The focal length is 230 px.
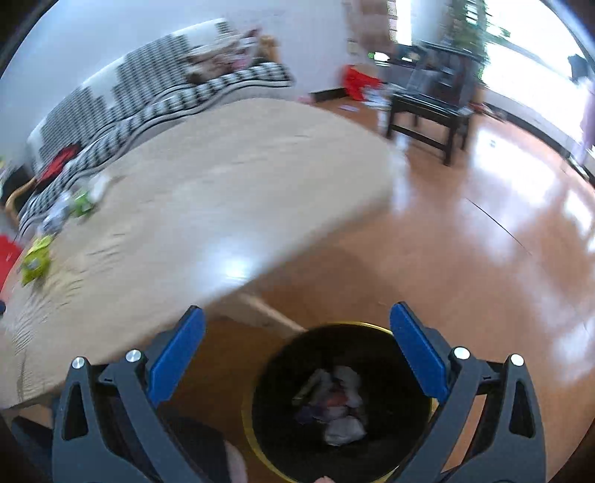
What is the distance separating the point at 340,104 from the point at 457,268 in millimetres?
1682

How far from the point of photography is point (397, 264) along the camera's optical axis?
659 mm

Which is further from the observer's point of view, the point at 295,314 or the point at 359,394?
the point at 295,314

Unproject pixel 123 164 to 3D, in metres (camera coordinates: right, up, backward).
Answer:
(-0.390, 0.177, -0.375)

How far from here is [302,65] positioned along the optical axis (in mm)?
1463

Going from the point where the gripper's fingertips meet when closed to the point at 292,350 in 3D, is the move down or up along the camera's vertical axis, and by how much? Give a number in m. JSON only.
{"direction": "down", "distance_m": 0.126}

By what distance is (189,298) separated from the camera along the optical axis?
0.14 meters

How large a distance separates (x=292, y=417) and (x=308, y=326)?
254 mm

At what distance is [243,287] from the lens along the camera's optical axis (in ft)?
0.47

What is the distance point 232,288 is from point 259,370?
0.20 metres

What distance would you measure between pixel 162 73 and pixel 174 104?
580 mm

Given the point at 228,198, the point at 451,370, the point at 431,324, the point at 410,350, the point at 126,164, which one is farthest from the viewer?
the point at 431,324

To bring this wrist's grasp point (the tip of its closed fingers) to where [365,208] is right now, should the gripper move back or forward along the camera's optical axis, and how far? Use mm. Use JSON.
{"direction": "forward", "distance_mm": 42}

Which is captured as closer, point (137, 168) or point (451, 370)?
point (451, 370)

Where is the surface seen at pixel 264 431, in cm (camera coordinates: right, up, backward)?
(-4.9, -27.5, -24.9)

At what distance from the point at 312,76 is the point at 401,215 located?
156.3 centimetres

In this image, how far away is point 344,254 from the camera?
712 millimetres

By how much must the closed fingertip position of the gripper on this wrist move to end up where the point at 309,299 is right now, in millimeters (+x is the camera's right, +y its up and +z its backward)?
(29, -119, -503)

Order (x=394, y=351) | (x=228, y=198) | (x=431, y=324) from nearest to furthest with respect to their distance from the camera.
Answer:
(x=228, y=198)
(x=394, y=351)
(x=431, y=324)

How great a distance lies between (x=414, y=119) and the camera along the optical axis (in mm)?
1247

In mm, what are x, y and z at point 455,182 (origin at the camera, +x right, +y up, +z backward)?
(745, 294, -871)

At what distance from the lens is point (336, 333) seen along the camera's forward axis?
0.32 m

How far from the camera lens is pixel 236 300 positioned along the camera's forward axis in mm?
144

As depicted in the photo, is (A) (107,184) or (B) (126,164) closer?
(A) (107,184)

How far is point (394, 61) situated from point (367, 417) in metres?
2.68

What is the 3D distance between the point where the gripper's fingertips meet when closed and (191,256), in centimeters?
9.1

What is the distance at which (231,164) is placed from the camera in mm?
243
